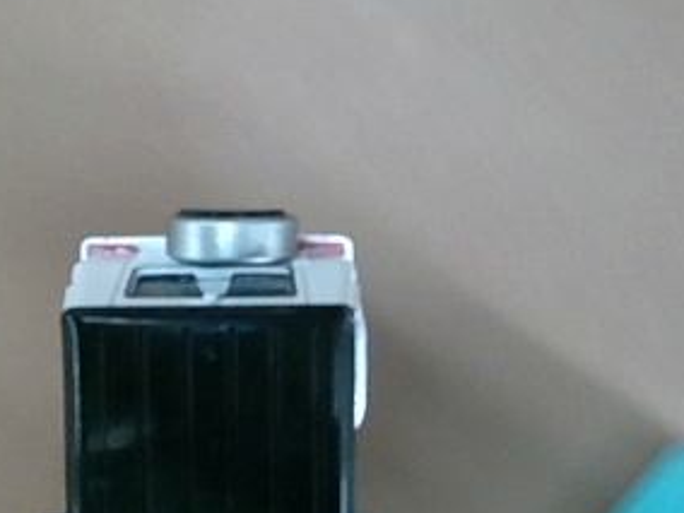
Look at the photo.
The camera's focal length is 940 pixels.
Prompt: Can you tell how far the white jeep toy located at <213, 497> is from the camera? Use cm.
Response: The white jeep toy located at <213, 497> sits about 14.2 cm away.

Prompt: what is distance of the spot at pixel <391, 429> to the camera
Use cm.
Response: Maybe 35.2 cm.

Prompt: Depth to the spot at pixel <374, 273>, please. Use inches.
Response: Depth: 13.6 in.

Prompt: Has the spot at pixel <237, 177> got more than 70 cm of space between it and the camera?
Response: no

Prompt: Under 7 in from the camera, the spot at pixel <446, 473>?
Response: no

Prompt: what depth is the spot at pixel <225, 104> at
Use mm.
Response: I'd say 334 mm.

